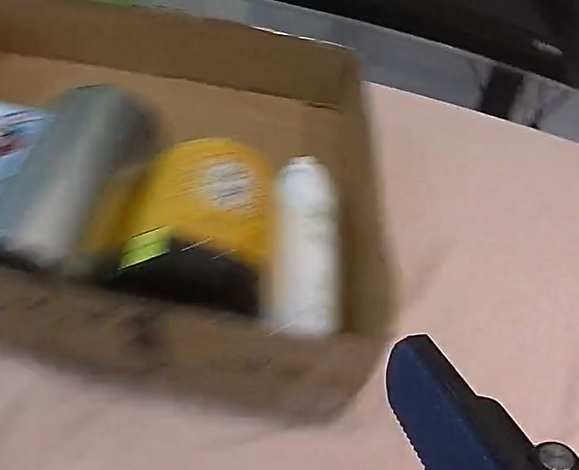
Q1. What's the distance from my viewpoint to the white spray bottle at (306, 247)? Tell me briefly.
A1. The camera is 0.331 m from the white spray bottle at (306, 247).

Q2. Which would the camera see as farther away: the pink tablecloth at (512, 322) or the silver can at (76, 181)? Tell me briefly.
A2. The pink tablecloth is the farther one.

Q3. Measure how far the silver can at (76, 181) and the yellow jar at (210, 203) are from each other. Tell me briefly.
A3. Just about 0.082 m.

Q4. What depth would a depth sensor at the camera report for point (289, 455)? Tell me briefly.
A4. Close to 0.287 m.

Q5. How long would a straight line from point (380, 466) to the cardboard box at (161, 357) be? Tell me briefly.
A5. Looks like 0.143 m.

